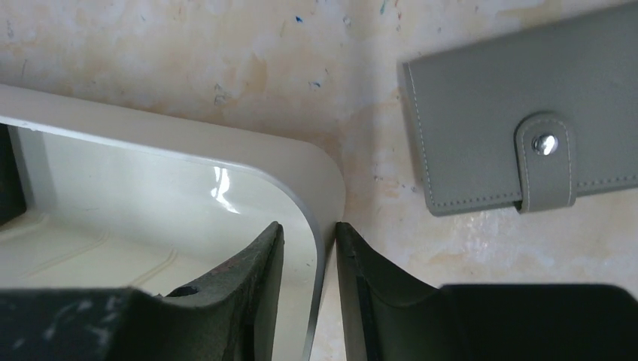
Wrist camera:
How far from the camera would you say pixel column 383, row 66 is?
It's about 166 millimetres away.

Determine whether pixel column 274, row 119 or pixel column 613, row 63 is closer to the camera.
pixel column 613, row 63

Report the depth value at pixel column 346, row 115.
176 millimetres or so.

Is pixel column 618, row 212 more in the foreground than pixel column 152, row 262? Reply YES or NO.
YES.

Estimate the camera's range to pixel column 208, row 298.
It's 66 millimetres away.

